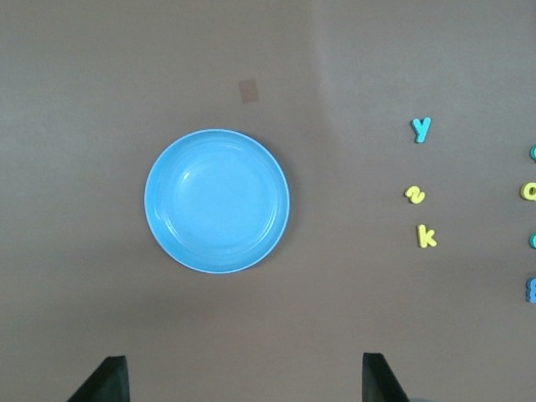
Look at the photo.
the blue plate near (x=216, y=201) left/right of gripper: left
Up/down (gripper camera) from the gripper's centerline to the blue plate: up
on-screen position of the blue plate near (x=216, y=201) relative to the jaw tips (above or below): above
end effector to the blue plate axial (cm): 39.8
